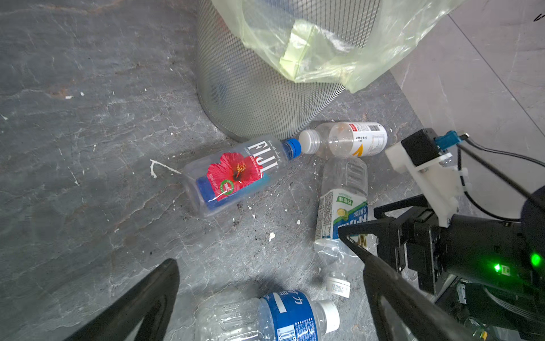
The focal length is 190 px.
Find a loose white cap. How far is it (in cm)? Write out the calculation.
Pixel: (338, 284)
Edge pixels: (326, 284), (350, 290)
Apparent size = sqrt((350 - 326)^2 + (290 - 284)^2) = 25 px
True size ≈ 3.1 cm
Depth = focal length * true size / apparent size = 190 * 3.1 / 25 = 23.6 cm
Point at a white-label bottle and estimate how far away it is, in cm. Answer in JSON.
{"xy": [350, 139], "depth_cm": 34.6}
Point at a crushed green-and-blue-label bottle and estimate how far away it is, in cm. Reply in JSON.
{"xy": [342, 207], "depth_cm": 28.0}
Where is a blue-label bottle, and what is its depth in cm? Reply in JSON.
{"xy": [282, 318], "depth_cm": 19.4}
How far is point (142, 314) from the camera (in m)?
0.075
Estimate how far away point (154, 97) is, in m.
0.291
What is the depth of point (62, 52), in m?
0.262
